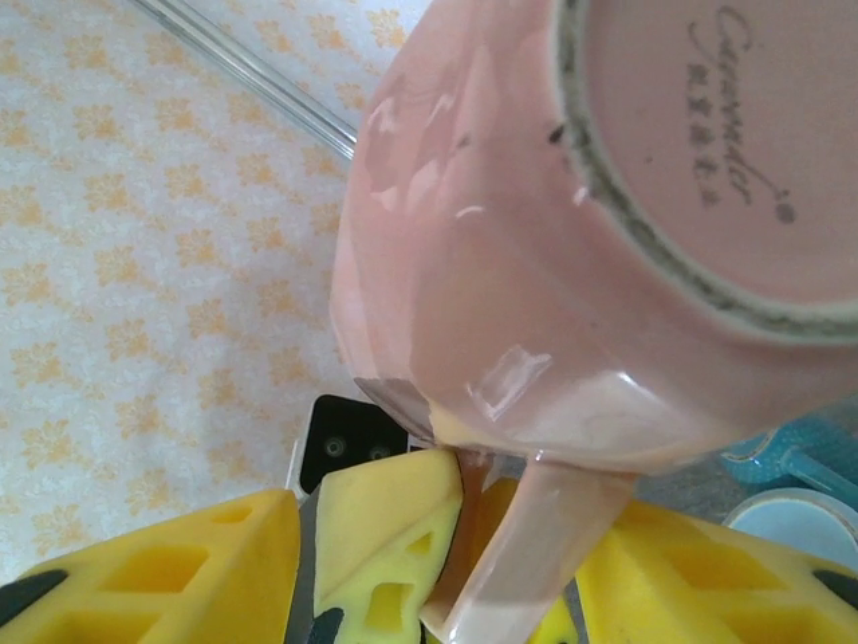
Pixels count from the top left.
Looking at this frame, how far are the fingertips from the light blue mug at column 809, row 452?
1) 1.606 metres
2) 0.345 metres
3) 0.576 metres
4) 0.961 metres
2
